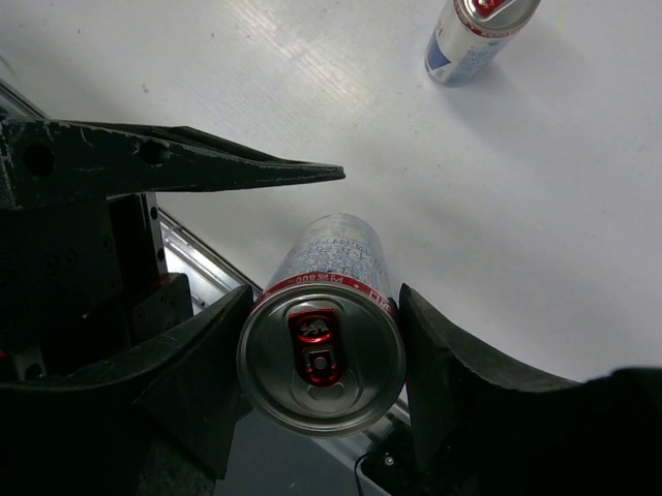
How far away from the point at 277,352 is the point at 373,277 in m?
0.043

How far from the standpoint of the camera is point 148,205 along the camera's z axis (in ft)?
0.603

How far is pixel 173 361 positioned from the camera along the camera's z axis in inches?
3.22

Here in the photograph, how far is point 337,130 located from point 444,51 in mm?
121

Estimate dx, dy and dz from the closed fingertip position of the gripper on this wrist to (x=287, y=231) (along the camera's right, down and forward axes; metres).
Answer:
(-0.046, -0.032, 0.255)

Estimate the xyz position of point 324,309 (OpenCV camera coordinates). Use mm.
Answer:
(-4, 19, 121)

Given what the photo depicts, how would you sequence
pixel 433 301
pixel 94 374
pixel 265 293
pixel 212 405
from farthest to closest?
1. pixel 433 301
2. pixel 265 293
3. pixel 212 405
4. pixel 94 374

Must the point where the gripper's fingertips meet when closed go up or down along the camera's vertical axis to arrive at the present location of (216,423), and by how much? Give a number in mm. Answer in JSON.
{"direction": "down", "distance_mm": 28}

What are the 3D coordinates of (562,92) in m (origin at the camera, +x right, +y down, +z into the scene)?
(0.205, -0.141, 0.370)

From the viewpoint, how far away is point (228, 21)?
14.90 inches

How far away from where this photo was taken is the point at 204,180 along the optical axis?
0.456ft

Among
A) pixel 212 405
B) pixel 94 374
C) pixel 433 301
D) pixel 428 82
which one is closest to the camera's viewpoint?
pixel 94 374

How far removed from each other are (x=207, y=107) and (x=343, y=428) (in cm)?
35.2

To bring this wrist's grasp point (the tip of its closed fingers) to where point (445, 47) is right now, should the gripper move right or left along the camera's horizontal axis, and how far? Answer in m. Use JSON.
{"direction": "right", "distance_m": 0.084}

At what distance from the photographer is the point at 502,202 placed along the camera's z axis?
1.272 ft

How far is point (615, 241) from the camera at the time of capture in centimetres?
38.6

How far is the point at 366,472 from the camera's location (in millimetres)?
430

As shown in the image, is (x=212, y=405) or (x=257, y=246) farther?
(x=257, y=246)

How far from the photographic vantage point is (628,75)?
0.365 metres

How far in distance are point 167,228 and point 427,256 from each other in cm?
26.2

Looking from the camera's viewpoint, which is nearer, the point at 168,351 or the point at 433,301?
the point at 168,351

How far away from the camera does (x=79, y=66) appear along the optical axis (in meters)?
0.393

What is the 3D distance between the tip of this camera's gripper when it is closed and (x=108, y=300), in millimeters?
87

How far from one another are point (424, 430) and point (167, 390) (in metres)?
0.061

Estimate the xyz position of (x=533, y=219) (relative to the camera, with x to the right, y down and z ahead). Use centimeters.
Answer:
(18.6, -2.5, 38.8)

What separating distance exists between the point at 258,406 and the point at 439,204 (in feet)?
1.006
